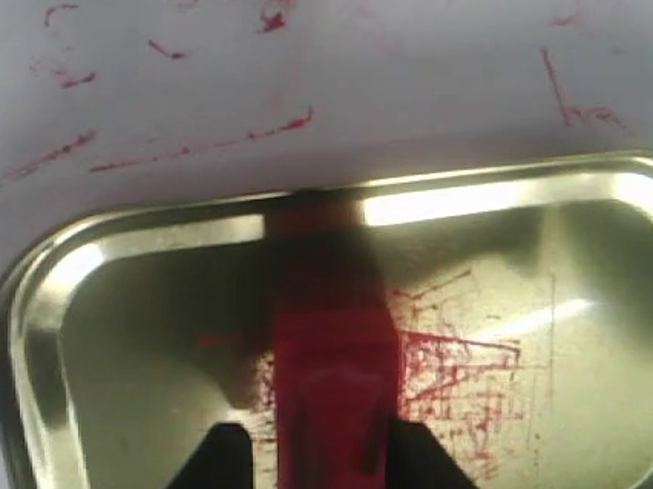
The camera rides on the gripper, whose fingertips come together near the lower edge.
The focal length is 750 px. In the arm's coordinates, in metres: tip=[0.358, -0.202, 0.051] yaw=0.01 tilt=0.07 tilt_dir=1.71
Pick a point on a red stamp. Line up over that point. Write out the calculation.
Red stamp: at (333, 385)
Going straight down, the gripper lands at: (318, 476)
Error right in the picture ≈ 0.002 m
Error up in the picture ≈ 0.015 m
Picture right, in the arm's axes = (cos(yaw), sin(yaw)) = (cos(0.01), sin(0.01)) = (1.000, 0.010)
Picture up, in the arm's axes = (-sin(yaw), cos(yaw)) = (-0.010, 1.000)
Move = error right × picture right + error up × picture up = 0.002 × (1.000, 0.010) + 0.015 × (-0.010, 1.000) = (0.002, 0.015) m
Target = tip + move = (0.358, -0.202) + (0.002, 0.015) = (0.360, -0.187) m
Length of the move = √(0.002² + 0.015²) = 0.015 m
Lined up before the move (within 0.02 m)? 0.015 < 0.02, so yes
